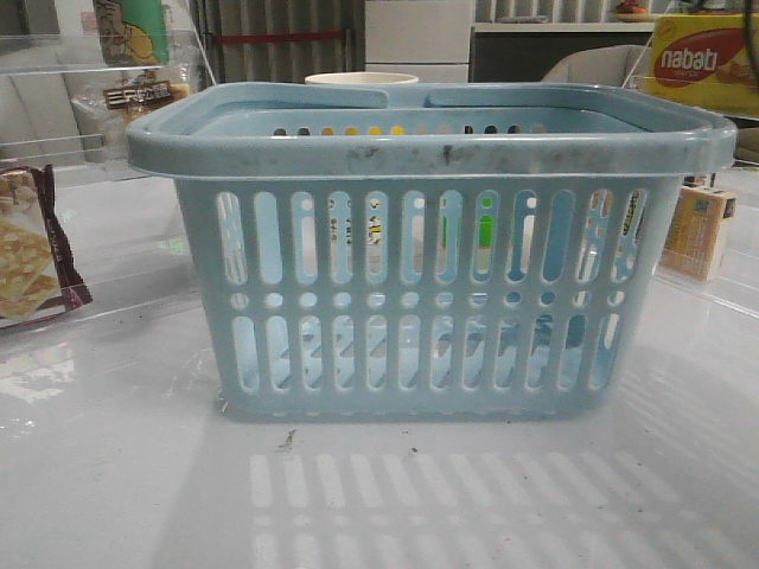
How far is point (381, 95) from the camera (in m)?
0.473
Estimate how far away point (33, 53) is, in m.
0.550
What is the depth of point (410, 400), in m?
0.356
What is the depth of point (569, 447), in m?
0.347
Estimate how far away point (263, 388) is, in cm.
35.3
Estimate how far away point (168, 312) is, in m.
0.509
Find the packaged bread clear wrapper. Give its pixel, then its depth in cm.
(107, 100), 54.6 cm
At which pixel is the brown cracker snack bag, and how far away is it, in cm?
(39, 280), 47.2 cm
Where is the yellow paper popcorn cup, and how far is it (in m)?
(333, 80), 0.667 m
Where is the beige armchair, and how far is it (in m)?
(619, 66), 1.627 m
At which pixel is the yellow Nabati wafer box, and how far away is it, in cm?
(706, 62), 58.9 cm
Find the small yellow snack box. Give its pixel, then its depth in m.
(693, 237), 0.539 m
